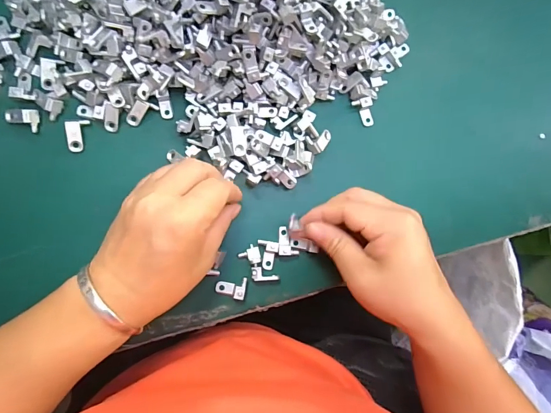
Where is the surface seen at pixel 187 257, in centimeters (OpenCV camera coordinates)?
(-5.4, 3.2, 22.2)

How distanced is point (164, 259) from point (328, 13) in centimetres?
22.8

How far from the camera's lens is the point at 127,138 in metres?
0.29

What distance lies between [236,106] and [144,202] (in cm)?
12.0

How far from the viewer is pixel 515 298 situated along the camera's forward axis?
0.39 metres

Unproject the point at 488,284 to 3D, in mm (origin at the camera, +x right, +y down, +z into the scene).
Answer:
(269, 99, 453)

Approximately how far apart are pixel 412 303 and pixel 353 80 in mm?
190

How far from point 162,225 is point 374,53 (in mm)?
232

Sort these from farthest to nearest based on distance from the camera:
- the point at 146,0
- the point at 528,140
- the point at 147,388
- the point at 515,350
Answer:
1. the point at 515,350
2. the point at 528,140
3. the point at 146,0
4. the point at 147,388

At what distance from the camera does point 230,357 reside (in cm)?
27.6

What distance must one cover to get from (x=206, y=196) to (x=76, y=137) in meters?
0.13

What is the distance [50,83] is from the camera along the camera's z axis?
0.918 ft

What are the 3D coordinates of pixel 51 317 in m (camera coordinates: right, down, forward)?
(-0.133, 0.066, 0.216)

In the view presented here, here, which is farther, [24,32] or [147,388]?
[24,32]

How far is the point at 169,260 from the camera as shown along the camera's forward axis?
8.46 inches

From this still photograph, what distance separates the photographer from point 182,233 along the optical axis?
215mm

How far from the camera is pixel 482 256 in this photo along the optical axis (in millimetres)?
458

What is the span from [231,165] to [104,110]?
0.348ft

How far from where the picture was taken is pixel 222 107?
0.28 meters

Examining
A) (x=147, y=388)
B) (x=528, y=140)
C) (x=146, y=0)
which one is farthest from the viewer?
(x=528, y=140)

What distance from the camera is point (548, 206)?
13.05 inches

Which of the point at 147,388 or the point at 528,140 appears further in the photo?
the point at 528,140

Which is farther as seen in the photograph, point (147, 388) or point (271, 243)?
point (271, 243)
